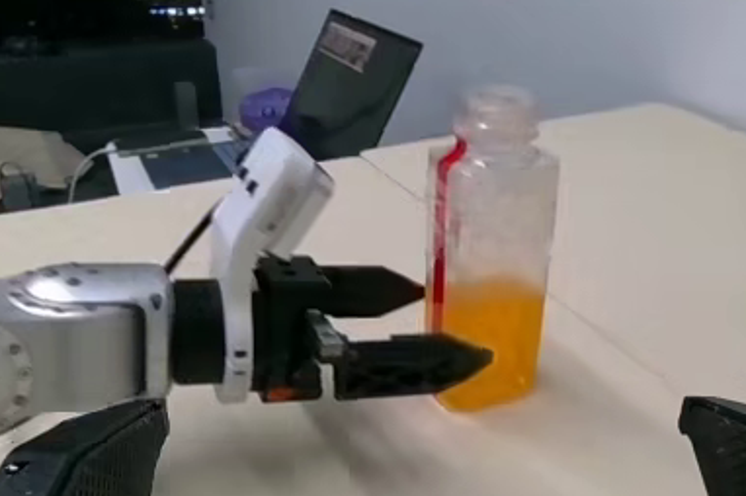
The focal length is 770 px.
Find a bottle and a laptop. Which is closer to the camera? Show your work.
Bottle: pixel (495, 184), depth: about 34.2 cm
Laptop: pixel (360, 67), depth: about 113.0 cm
Compare the depths: 34.2 < 113.0
Answer: bottle
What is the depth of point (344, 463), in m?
0.373
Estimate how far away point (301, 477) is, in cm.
36.5
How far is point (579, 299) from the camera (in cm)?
50.5
